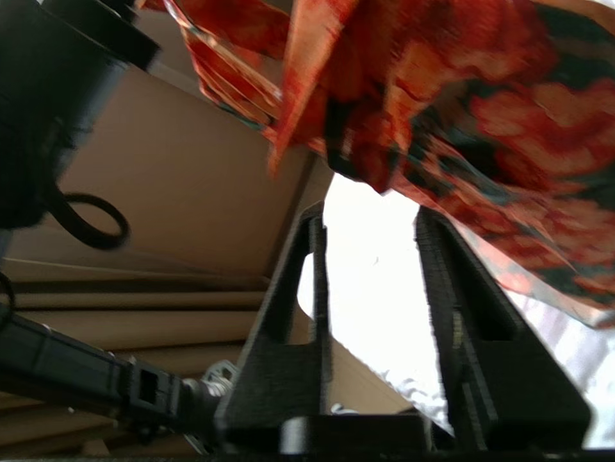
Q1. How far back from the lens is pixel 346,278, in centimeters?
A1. ~95.8 cm

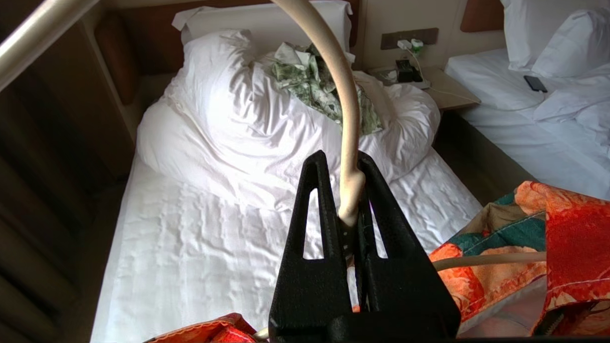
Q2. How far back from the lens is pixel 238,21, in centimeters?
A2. ~133.6 cm

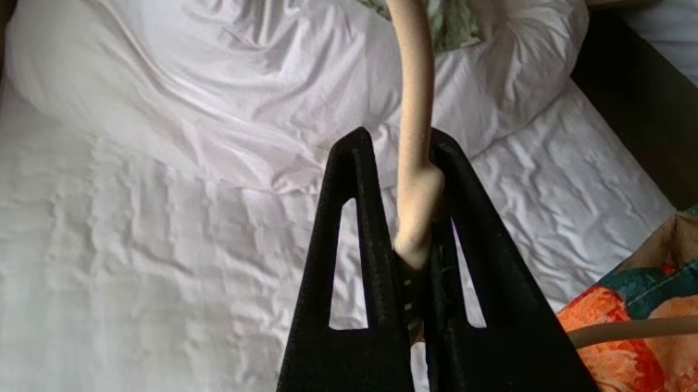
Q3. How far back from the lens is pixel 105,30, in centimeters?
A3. ~103.8 cm

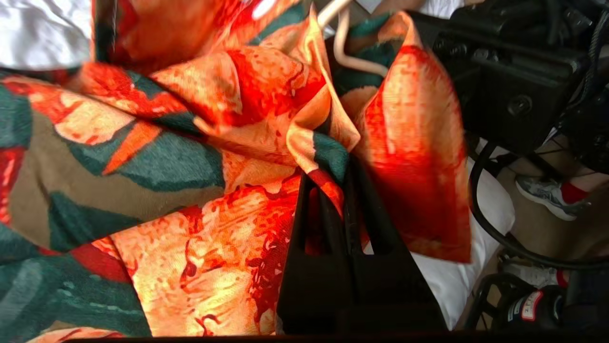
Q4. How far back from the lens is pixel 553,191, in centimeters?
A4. ~92.1 cm

